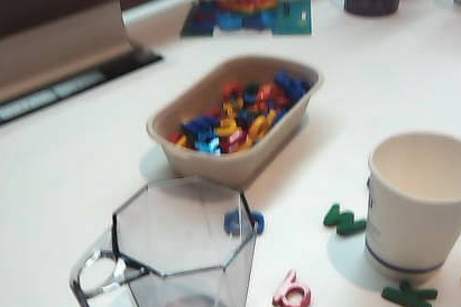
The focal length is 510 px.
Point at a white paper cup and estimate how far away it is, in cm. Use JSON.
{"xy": [429, 183], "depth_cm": 36.0}
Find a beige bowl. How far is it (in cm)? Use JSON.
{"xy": [234, 169], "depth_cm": 42.6}
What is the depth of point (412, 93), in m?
0.545
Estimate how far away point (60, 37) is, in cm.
65.5
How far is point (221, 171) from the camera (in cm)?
42.5
